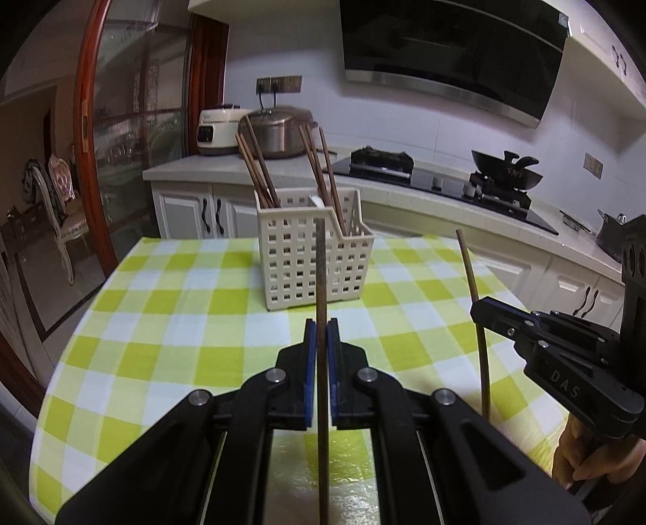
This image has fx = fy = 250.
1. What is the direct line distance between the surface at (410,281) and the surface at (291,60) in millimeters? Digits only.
1211
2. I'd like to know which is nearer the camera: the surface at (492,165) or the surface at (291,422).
surface at (291,422)
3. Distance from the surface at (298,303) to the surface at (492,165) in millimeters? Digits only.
784
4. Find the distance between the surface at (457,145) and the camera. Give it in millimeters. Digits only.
929
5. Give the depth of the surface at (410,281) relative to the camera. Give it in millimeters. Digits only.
426
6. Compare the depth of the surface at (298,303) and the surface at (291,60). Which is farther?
surface at (291,60)
